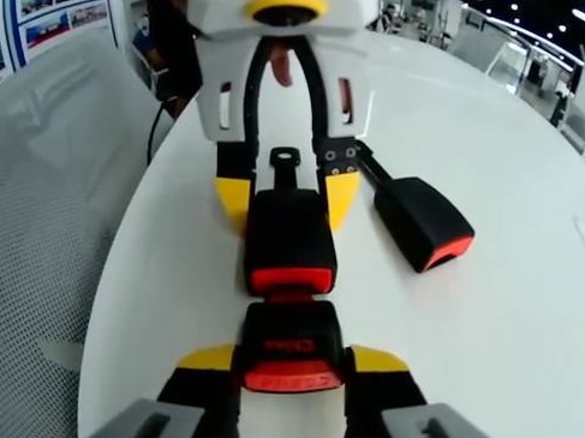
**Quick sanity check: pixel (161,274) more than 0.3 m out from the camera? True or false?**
false

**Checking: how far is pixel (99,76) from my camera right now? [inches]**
about 7.5 in

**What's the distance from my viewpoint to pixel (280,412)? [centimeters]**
about 9.9 cm

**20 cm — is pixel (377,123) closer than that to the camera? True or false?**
false

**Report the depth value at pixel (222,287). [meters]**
about 0.147 m

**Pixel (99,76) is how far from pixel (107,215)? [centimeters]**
about 16.7 cm

